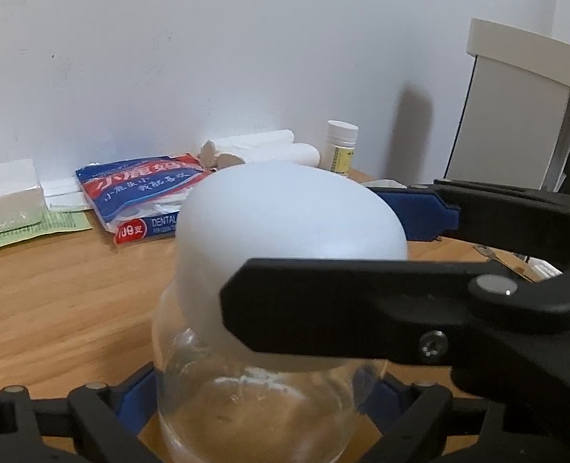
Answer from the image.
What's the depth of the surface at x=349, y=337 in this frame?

2.6 in

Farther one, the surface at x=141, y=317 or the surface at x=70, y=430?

the surface at x=141, y=317

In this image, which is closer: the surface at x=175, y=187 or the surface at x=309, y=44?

the surface at x=175, y=187

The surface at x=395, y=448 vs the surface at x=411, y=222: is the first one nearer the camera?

yes

